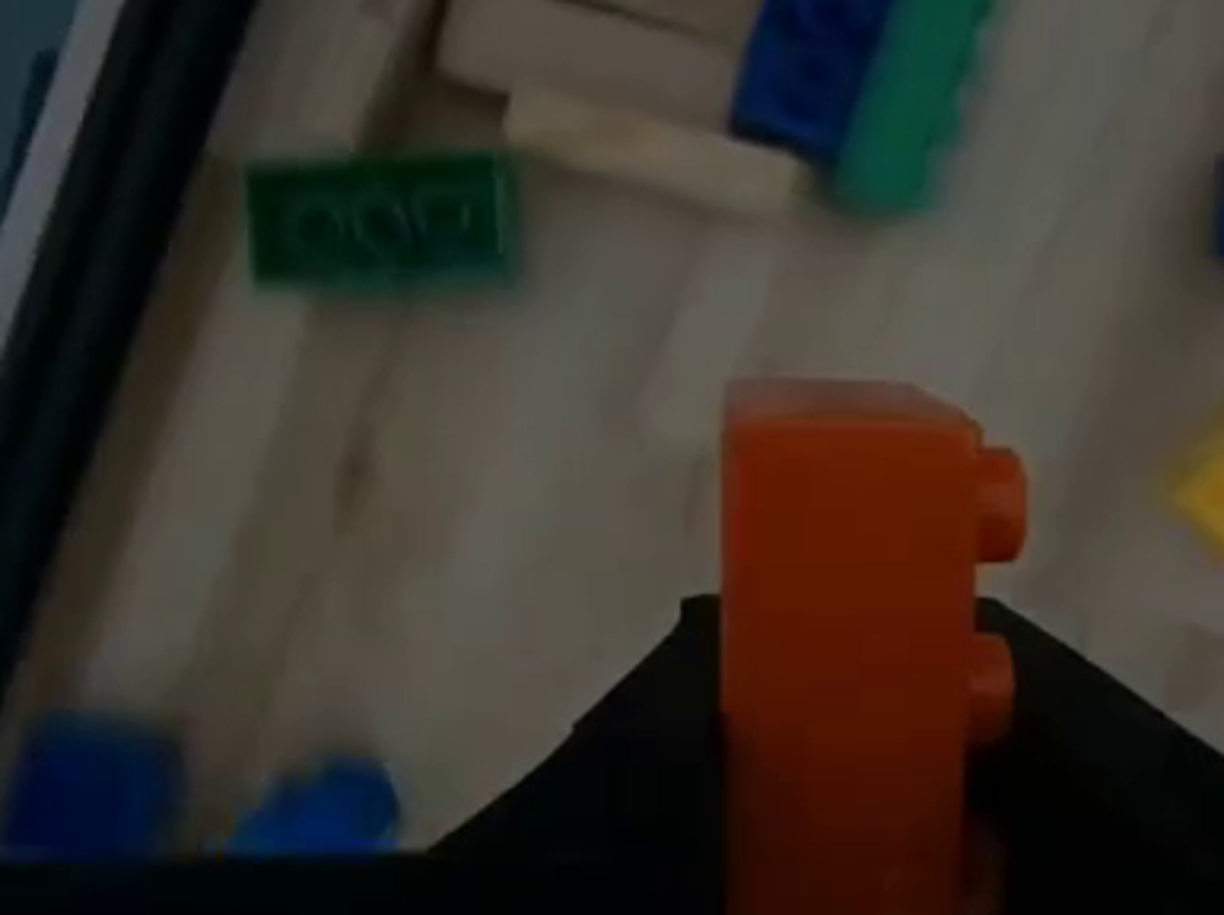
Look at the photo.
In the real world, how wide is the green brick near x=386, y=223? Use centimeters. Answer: Roughly 3.3 centimeters.
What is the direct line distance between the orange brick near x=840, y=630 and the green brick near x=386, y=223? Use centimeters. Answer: Just about 21.3 centimeters.
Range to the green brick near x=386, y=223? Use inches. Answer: I'd say 10.0 inches.
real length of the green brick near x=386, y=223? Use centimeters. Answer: 6.7 centimeters, roughly.
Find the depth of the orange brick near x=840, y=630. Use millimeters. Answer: Close to 81 millimeters.
